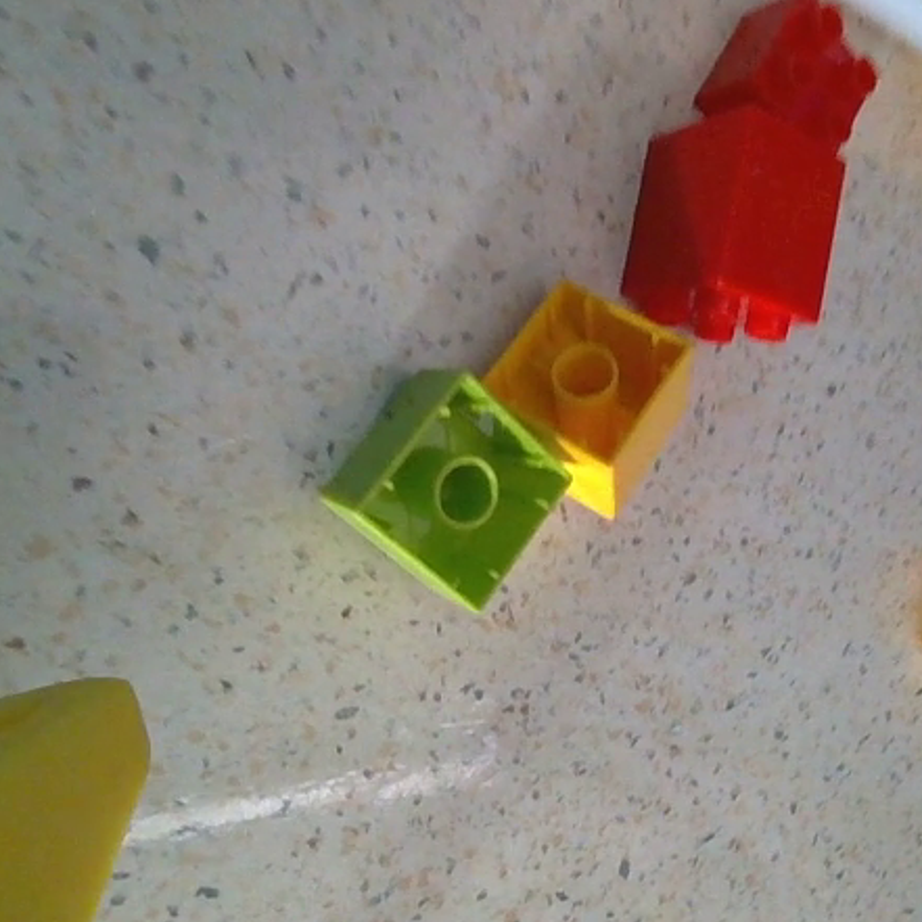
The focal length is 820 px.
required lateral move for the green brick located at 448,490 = left
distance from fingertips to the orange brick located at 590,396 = 8.1 cm
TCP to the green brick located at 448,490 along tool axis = 5.9 cm
